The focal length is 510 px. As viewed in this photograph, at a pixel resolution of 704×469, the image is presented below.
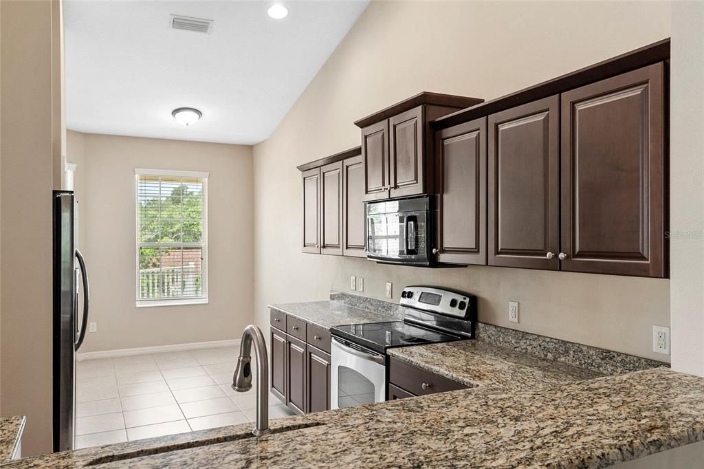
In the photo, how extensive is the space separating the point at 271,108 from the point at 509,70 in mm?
3500

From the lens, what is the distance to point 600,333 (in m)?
2.30

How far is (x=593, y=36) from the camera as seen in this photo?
233 centimetres

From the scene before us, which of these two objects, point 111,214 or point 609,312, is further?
point 111,214

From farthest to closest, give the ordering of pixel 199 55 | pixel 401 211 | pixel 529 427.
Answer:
pixel 199 55 → pixel 401 211 → pixel 529 427

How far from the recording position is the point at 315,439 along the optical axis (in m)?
1.04

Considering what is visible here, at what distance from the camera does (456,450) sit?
97 cm

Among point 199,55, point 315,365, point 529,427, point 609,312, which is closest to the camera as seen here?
point 529,427

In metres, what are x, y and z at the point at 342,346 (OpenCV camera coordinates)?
(-0.06, 0.71, 3.26)

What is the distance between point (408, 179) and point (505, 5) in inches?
43.5

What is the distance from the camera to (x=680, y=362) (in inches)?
66.0

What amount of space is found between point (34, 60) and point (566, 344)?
2874mm

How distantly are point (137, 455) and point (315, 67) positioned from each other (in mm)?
4541

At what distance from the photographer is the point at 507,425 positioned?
1114 millimetres

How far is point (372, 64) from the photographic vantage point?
425 centimetres

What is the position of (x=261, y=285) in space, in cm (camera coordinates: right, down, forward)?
(-121, 68, 684)

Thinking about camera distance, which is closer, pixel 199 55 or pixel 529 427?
pixel 529 427

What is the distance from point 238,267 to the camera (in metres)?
7.12

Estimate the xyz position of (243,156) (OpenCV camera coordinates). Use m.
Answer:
(-1.53, -1.09, 7.15)

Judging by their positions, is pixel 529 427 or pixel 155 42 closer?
pixel 529 427

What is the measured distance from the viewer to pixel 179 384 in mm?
5266

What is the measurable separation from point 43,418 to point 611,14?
3.22m

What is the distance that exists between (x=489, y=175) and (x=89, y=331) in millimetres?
5675
